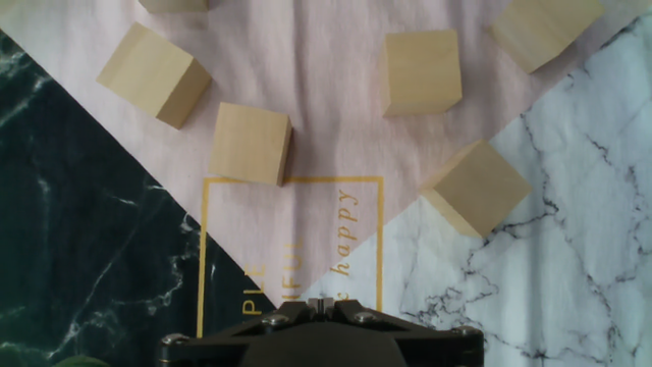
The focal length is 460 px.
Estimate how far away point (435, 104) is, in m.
0.402
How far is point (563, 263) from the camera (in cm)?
43.5
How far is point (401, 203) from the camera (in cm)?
43.7
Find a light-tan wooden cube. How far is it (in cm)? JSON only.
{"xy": [252, 128], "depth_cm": 38.2}
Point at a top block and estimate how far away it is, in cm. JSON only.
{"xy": [420, 72], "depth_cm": 38.6}
